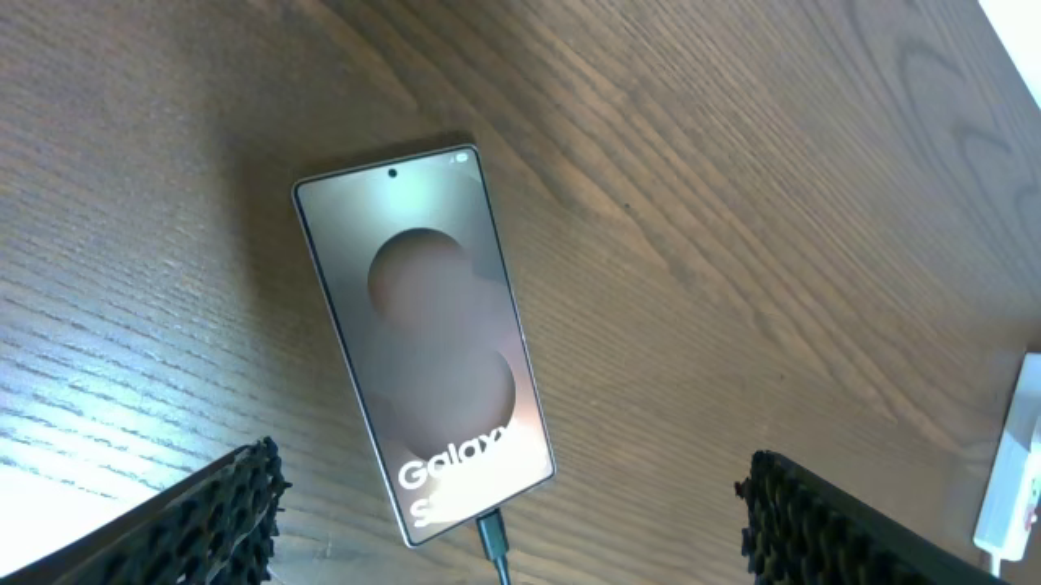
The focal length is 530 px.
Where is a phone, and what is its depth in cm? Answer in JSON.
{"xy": [396, 213], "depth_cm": 21.2}
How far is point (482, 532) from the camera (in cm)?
24.7
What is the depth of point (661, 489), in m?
0.31
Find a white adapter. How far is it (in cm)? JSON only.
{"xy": [1014, 488], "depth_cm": 51.4}
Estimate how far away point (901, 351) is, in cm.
43.0
